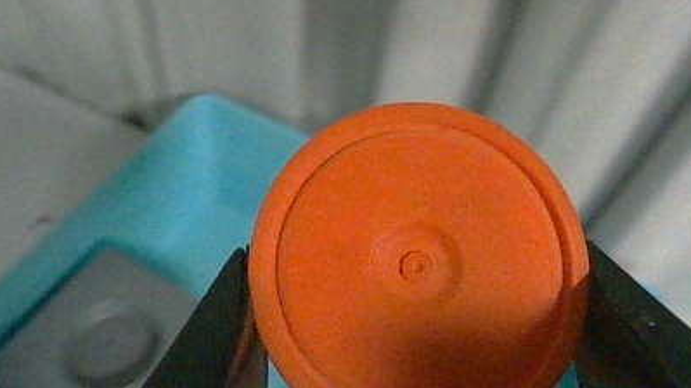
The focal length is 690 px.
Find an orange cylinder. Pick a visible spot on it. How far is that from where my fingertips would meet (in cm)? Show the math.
Where the fingertips would meet: at (382, 260), depth ≈ 10.0 cm
Orange cylinder: at (418, 236), depth ≈ 9.0 cm
Ahead = object depth - fingertip depth = 9.0 - 10.0 = -1.0 cm
Right of the fingertips ≈ 0.4 cm
Down from the fingertips ≈ -0.5 cm
Straight-line distance = √(ahead² + right² + down²) = √((-1.0)² + 0.4² + (-0.5)²) = 1.2 cm
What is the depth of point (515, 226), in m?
0.090
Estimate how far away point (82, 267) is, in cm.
37.7
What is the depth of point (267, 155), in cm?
47.3
